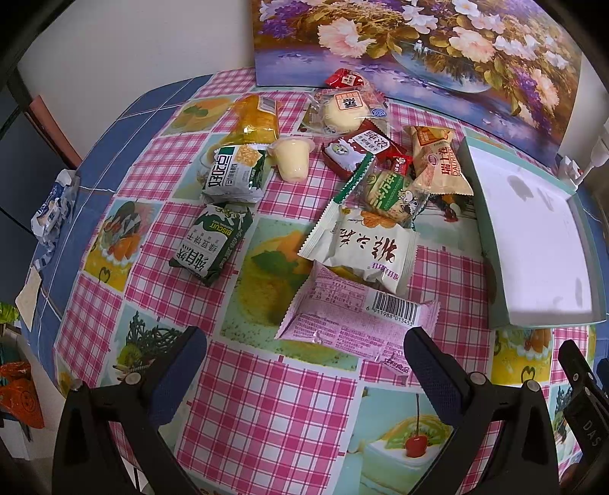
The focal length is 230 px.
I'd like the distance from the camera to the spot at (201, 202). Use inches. 9.2
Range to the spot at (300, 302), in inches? 6.7
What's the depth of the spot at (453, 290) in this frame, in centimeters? 17.7
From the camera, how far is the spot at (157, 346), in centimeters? 17.8
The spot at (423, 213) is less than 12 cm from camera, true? no
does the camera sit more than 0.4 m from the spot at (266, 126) no
